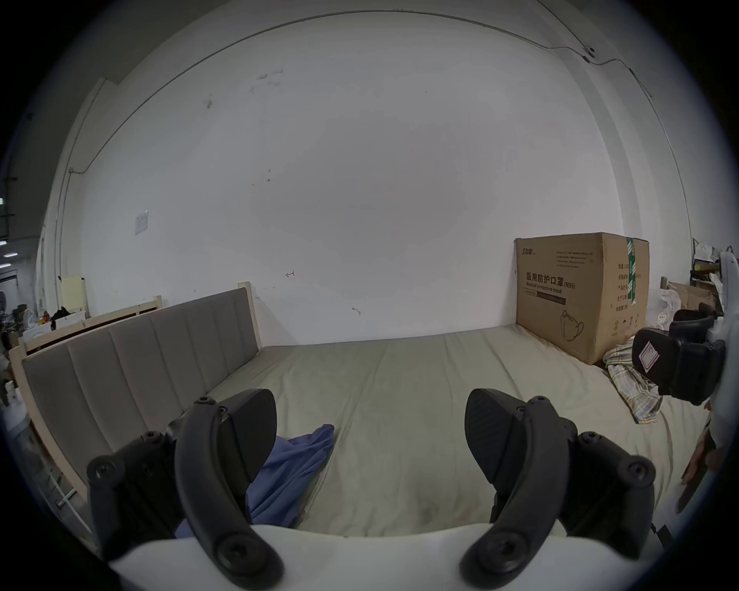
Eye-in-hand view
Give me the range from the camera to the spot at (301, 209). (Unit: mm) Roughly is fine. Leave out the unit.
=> 1043
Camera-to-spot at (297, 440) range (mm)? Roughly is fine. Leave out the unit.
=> 438
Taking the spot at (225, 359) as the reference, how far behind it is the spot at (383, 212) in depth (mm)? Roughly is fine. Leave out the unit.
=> 239
